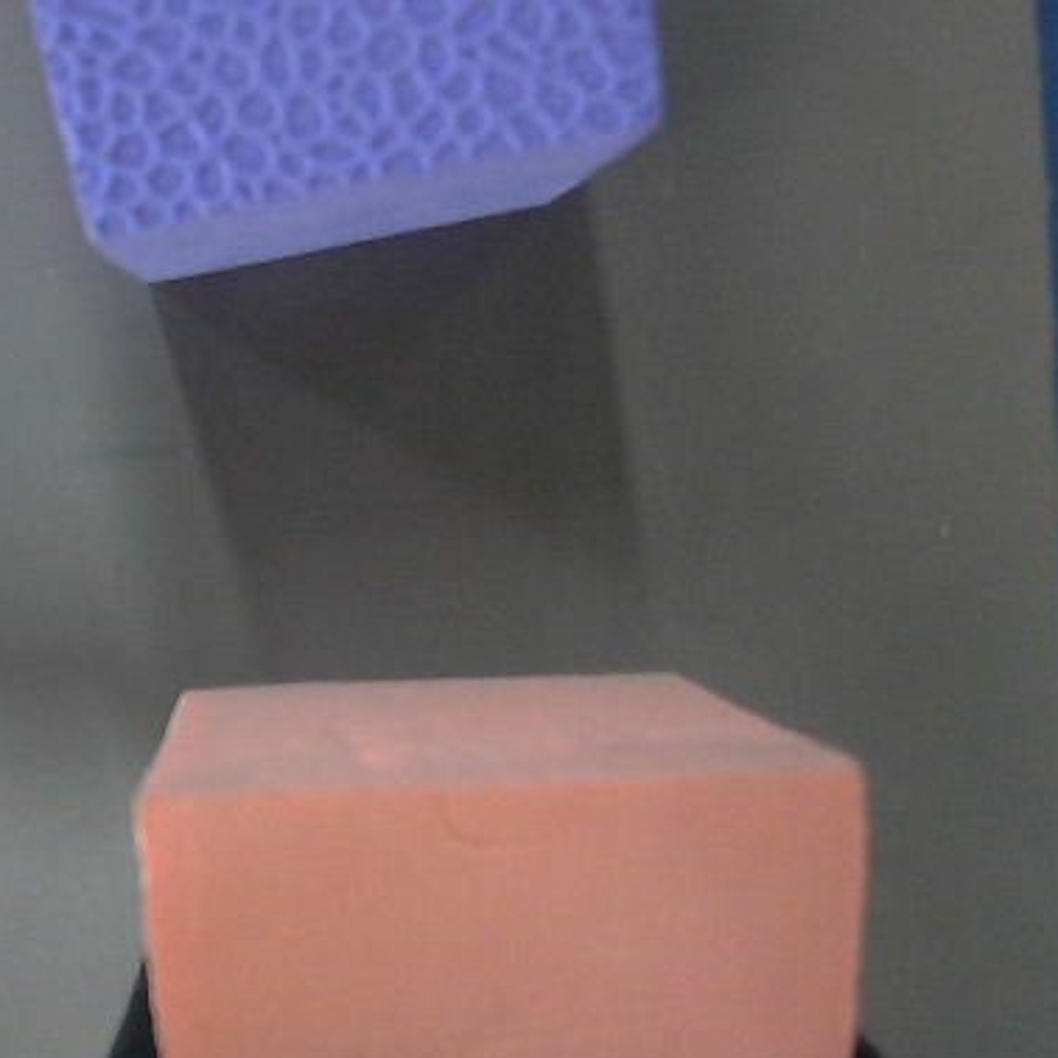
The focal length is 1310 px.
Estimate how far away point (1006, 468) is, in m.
0.202
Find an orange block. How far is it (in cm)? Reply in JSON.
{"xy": [502, 950], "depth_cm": 11.3}
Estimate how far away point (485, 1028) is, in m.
0.114
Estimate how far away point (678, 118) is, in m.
0.188
